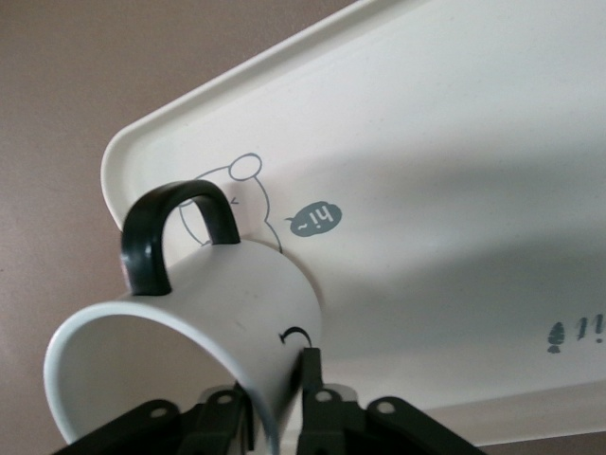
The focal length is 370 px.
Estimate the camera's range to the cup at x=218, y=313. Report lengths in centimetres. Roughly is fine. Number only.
12

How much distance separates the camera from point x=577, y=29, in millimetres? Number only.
139

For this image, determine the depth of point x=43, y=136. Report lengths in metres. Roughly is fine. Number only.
0.21

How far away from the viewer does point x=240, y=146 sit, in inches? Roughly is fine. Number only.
7

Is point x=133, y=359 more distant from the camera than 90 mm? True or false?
true

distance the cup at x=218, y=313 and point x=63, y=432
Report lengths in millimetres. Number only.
78

